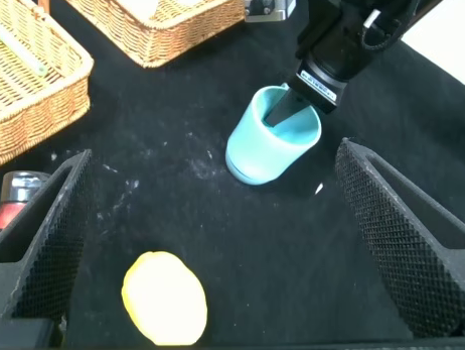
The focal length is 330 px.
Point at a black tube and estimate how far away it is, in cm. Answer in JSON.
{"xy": [15, 189], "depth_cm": 26.8}
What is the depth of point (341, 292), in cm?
34.9
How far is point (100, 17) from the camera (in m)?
0.45
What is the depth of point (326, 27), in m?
0.28
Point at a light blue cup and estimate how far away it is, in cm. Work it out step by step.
Position in the image: (271, 138)
Edges: (243, 117), (295, 159)
Size in the image = sqrt((295 - 243)^2 + (159 - 117)^2) = 67 px
Real size ≈ 6.9 cm
Depth = focal length * real size / size in the image = 330 * 6.9 / 67 = 34.0 cm
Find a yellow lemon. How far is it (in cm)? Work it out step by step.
Position in the image: (164, 297)
Edges: (137, 329), (194, 273)
Size in the image = sqrt((194 - 137)^2 + (329 - 273)^2) = 80 px
Real size ≈ 6.0 cm
Depth = focal length * real size / size in the image = 330 * 6.0 / 80 = 24.8 cm
